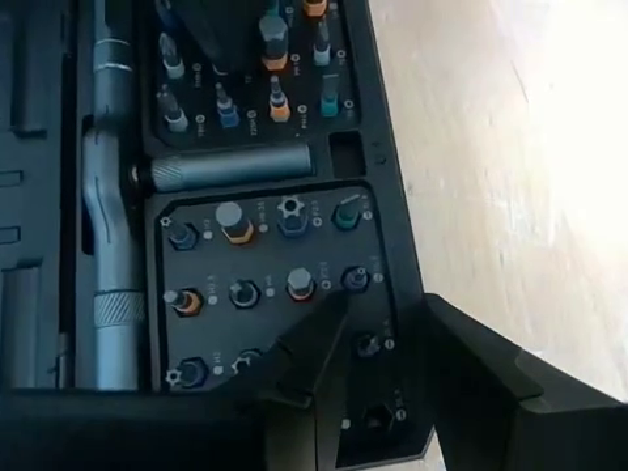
* **3D dist point (499,420) to point (169,236):** 3.6 in
* **estimated depth of point (512,213):** 5.2 in
* **point-to-point distance point (121,209)–point (540,332):** 4.9 in
* **estimated depth of point (540,332):** 4.9 in
* **direct distance point (399,244)–point (512,213):** 1.7 in
* **shallower of point (499,420) and point (169,236):** point (499,420)
